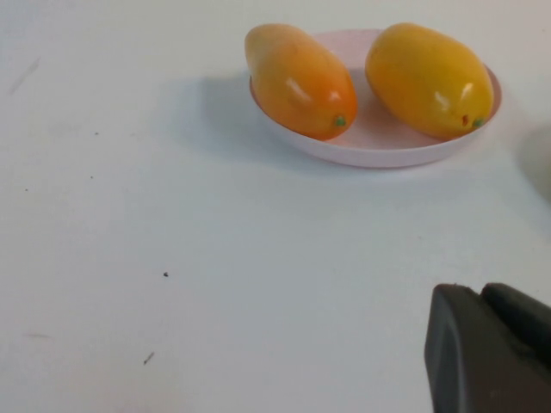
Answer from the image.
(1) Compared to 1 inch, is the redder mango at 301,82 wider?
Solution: Yes.
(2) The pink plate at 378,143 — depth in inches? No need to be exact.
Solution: 14
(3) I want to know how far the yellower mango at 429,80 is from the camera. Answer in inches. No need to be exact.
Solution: 13
